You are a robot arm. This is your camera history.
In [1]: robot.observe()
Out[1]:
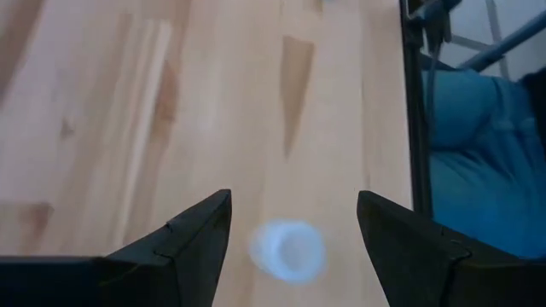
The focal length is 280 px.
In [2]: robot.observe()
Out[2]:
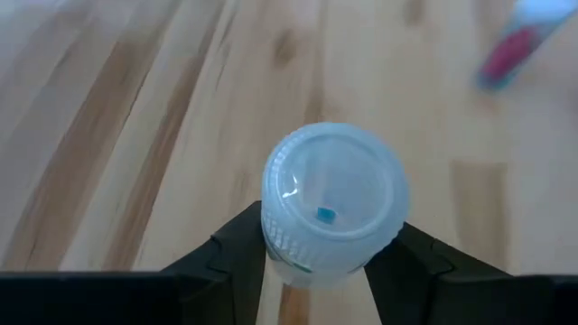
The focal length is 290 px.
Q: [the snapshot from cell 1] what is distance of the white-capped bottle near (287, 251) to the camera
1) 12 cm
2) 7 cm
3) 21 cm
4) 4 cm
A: 3
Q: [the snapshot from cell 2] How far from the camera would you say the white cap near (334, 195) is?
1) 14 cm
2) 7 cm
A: 2
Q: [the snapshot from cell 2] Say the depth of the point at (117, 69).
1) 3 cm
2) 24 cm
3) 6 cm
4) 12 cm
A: 2
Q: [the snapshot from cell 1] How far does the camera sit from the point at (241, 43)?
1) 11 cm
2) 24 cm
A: 2
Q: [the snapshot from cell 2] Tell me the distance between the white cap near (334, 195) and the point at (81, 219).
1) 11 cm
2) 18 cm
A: 2
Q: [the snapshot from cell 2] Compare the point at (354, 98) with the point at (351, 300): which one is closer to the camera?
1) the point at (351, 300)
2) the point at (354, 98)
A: 1
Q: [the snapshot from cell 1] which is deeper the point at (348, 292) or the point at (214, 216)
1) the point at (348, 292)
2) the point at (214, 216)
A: 1
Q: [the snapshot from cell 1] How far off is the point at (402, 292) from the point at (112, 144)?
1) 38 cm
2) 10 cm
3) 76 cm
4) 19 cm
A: 4
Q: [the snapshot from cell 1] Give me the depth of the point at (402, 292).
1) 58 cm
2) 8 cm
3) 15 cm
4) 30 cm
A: 2
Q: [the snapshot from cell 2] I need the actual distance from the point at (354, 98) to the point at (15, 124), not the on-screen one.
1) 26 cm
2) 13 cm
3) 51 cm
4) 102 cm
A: 1
